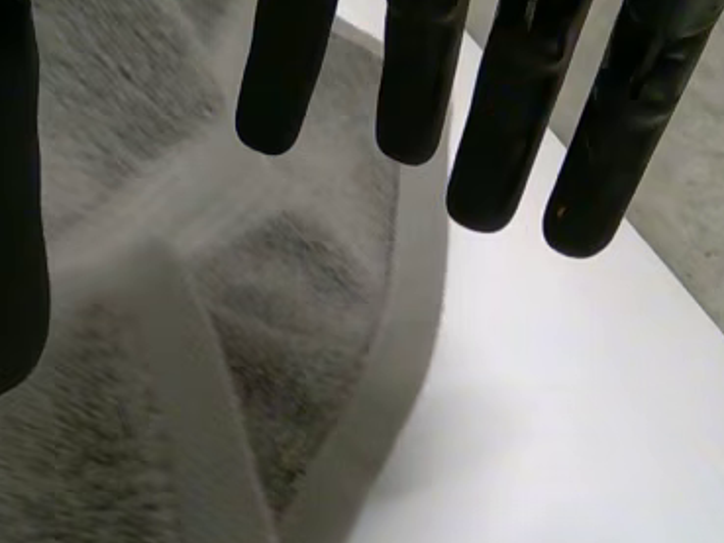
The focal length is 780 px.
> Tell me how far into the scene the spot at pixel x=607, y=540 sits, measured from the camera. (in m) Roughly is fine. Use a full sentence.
From the lens, the spot at pixel x=607, y=540 is about 0.27 m away.
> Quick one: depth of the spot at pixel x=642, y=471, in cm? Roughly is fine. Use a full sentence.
Measured from the camera, the spot at pixel x=642, y=471 is 32 cm away.
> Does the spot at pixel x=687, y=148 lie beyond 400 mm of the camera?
Yes.
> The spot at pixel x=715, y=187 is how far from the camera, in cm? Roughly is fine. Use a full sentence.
In this image, the depth of the spot at pixel x=715, y=187 is roughly 53 cm.
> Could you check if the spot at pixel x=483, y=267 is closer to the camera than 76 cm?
Yes.
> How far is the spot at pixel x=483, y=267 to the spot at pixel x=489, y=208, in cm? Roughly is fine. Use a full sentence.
In the real scene, the spot at pixel x=483, y=267 and the spot at pixel x=489, y=208 are separated by 21 cm, point to point.
